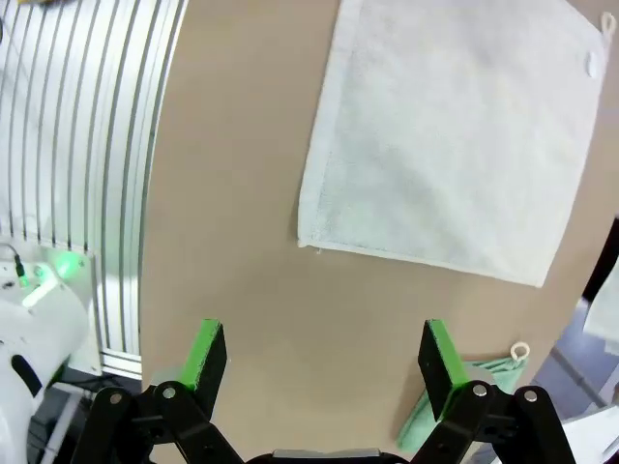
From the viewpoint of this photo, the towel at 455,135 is 30.6 centimetres away.
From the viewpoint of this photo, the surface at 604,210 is 37.2 centimetres away.
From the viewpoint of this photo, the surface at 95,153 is 39.4 centimetres away.
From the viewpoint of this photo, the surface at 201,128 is 27.7 centimetres away.
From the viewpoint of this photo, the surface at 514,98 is 29.7 centimetres away.
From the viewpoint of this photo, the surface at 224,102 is 27.2 centimetres away.
